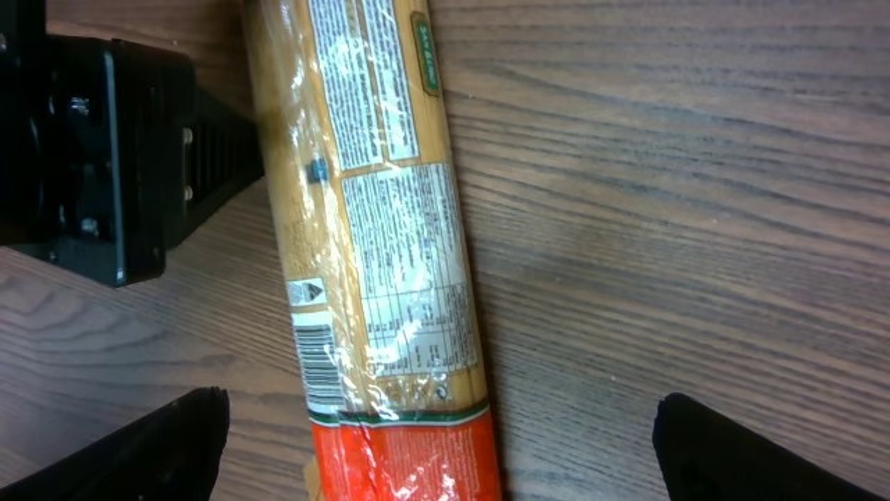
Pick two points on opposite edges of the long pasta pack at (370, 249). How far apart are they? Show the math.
Real size ≈ 7.8 cm
Endpoints: (283, 263), (463, 236)
Size in pixels = √((463 - 283)² + (263 - 236)²) = 182 px
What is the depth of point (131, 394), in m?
0.27
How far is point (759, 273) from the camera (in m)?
0.16
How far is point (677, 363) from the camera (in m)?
0.17
